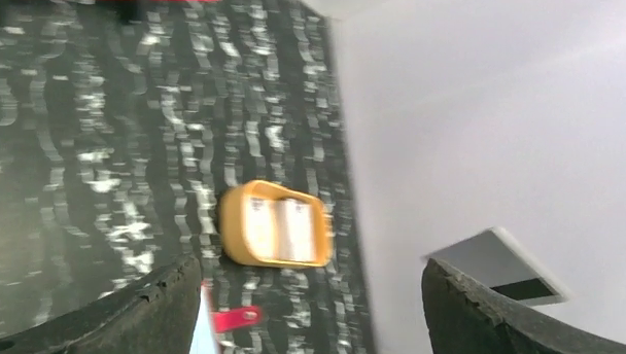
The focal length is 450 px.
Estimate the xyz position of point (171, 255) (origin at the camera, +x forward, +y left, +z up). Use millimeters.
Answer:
(465, 149, -83)

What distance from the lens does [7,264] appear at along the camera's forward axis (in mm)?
334

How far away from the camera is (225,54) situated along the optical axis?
2.026ft

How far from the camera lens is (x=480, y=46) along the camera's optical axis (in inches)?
31.36

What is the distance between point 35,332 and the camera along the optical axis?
7.9cm

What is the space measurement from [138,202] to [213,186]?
0.111 meters

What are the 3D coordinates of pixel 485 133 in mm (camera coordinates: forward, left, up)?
(776, -300, 75)

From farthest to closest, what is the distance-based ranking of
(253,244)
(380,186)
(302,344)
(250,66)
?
(380,186) → (250,66) → (302,344) → (253,244)

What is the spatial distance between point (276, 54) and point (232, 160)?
23.5 centimetres

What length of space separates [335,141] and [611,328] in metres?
0.536

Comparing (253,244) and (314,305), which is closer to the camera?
(253,244)

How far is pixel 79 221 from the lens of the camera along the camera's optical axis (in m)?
0.390

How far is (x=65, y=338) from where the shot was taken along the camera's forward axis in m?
0.074

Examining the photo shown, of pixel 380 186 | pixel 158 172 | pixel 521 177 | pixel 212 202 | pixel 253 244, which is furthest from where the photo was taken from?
pixel 380 186

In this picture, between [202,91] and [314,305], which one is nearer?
[202,91]

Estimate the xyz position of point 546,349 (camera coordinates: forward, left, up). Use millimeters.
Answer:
(68, -37, -27)

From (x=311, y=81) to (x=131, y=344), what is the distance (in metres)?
0.741

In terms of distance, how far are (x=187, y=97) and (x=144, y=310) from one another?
18.41 inches

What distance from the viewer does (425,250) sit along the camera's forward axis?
0.810 metres

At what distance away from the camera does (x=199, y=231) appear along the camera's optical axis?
19.91 inches

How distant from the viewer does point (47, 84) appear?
0.395 m

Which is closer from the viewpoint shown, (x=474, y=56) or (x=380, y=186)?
(x=474, y=56)

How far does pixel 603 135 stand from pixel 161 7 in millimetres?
655
